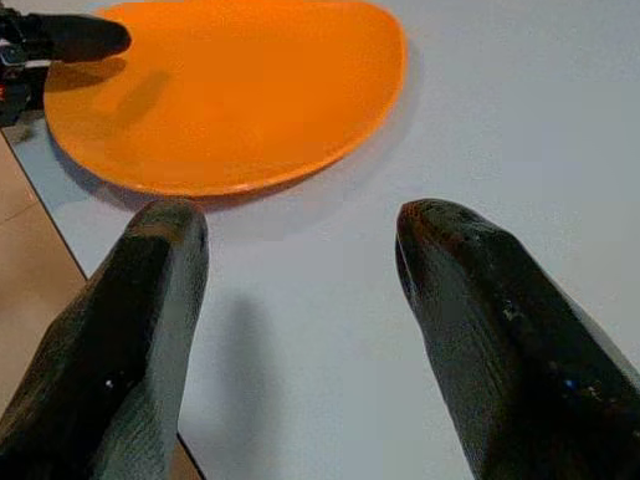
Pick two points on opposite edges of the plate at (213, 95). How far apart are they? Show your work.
True span ≈ 20.6 cm
Edge pixels: (45, 95), (398, 95)
Apparent span = 398 - 45 = 353 px
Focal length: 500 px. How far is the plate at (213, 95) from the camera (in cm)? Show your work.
Depth = focal length × true span / apparent span = 500 × 20.6 / 353 = 29.2 cm
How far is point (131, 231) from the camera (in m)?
0.079
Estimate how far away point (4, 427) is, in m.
0.056
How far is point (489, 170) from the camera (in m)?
0.236
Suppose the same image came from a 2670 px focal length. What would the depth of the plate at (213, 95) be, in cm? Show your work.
Depth = focal length × true span / apparent span = 2670 × 20.6 / 353 = 155.8 cm
